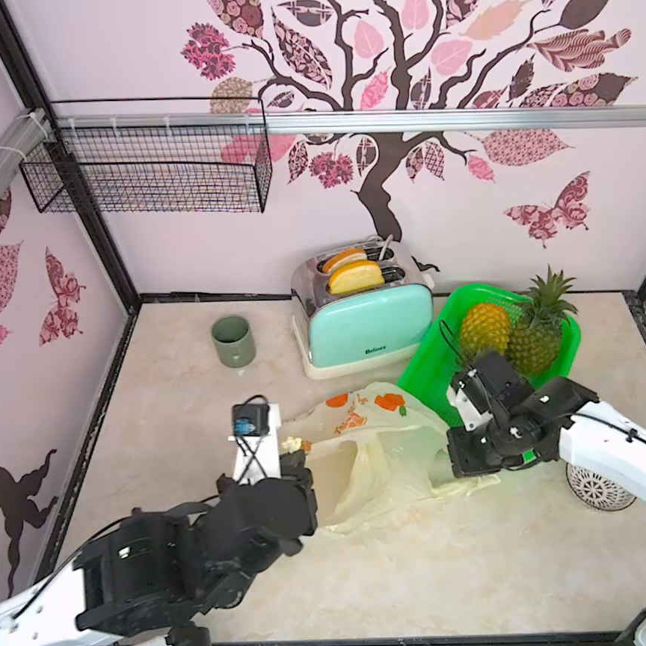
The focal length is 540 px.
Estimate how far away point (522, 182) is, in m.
1.06
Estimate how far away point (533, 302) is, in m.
0.99
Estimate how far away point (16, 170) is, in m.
0.82
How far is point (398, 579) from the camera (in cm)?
84.6
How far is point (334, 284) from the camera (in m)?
0.99
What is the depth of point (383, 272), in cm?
101.7
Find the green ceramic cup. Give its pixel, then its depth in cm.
(232, 336), 108.0 cm
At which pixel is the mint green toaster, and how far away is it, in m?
(368, 332), 0.986 m
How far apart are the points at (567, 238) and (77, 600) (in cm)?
108.4
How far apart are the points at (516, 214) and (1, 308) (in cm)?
95.2
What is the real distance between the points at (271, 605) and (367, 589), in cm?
14.7
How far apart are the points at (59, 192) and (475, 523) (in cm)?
89.9
